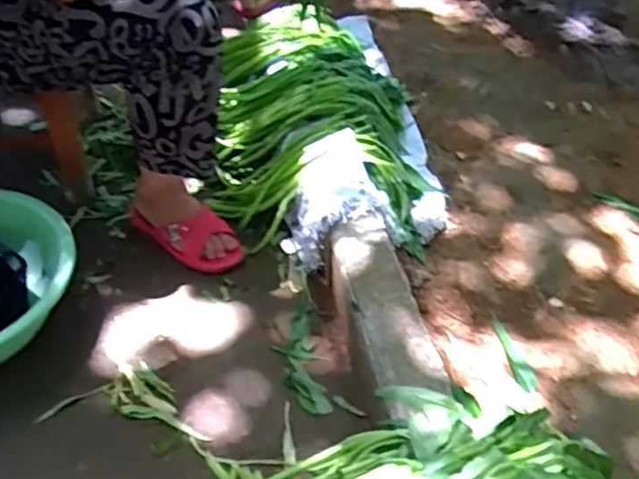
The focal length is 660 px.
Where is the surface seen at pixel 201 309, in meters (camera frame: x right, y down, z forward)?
(-0.187, 0.111, 1.062)

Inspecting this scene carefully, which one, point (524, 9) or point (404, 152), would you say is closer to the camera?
point (404, 152)

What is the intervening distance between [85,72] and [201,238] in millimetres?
327

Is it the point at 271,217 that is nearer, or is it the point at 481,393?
the point at 481,393

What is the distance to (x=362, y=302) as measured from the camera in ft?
3.05

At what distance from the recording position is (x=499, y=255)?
1.15 metres

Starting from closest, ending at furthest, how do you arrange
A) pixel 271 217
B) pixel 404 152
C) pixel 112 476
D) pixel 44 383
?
pixel 112 476 < pixel 44 383 < pixel 271 217 < pixel 404 152

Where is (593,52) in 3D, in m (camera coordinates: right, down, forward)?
(0.651, -0.445, 1.568)

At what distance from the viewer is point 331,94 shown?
1212 mm

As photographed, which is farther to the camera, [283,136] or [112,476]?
[283,136]

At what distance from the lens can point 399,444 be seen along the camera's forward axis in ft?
2.48

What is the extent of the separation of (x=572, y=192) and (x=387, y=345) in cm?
65.0

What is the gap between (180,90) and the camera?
3.087 feet

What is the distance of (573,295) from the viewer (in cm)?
110.9

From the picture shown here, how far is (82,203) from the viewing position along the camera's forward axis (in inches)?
48.26

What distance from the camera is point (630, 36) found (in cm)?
158.8

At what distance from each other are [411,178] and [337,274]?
0.948 ft

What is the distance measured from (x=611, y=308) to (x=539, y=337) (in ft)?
0.53

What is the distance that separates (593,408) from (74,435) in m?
0.72

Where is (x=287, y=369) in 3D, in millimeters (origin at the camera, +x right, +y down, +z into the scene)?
(-47, 193, 994)

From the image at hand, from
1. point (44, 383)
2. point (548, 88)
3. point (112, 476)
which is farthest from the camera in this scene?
point (548, 88)

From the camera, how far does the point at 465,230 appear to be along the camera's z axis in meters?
1.19

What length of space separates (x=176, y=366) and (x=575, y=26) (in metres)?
1.22
